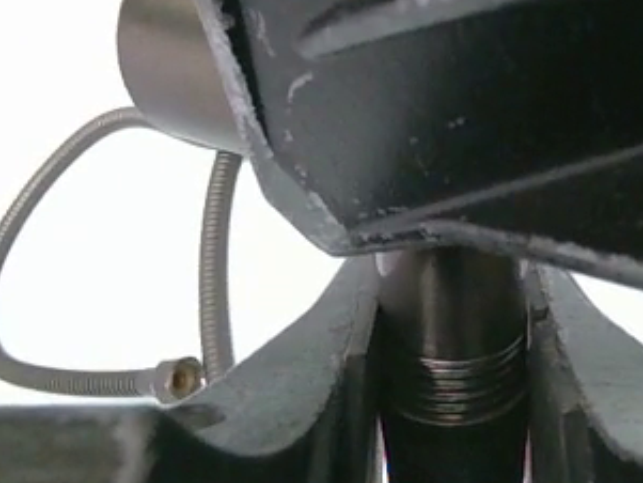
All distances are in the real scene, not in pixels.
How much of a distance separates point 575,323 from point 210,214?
0.383 m

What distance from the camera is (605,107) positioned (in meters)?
0.057

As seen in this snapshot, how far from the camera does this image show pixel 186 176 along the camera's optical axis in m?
0.516

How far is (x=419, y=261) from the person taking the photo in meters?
0.106

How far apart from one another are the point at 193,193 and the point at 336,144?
1.408 ft

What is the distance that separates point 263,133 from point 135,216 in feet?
1.485

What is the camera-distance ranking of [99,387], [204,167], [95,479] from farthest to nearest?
[204,167], [99,387], [95,479]

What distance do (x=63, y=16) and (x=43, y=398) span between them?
0.340m

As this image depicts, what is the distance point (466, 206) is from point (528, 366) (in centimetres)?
4.4

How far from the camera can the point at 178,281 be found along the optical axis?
480 mm

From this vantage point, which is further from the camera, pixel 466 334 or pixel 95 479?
pixel 466 334

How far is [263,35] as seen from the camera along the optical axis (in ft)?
0.249

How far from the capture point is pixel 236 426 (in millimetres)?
75

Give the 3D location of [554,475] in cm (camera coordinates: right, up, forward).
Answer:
(2.7, -2.7, 9.8)

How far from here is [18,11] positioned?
75.2 centimetres

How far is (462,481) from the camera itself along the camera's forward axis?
0.118 metres

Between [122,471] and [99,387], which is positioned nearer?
[122,471]

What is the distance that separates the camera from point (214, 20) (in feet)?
0.250

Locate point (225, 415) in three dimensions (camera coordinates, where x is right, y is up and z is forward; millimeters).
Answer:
(-8, -15, 78)

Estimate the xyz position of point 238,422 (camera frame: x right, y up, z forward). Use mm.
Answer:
(-7, -15, 77)

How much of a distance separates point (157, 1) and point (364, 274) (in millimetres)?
48

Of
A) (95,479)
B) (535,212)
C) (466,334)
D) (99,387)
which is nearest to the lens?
(95,479)

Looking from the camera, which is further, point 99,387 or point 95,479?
point 99,387
